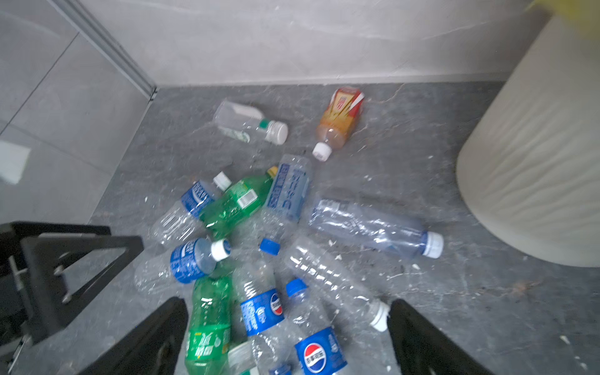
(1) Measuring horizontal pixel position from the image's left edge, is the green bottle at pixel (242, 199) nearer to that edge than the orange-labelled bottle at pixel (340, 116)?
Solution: yes
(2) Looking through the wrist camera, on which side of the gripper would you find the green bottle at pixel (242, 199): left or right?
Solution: left
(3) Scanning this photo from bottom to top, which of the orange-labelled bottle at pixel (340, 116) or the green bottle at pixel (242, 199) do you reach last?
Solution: the orange-labelled bottle
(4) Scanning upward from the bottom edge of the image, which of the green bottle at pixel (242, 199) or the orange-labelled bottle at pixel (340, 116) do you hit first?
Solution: the green bottle
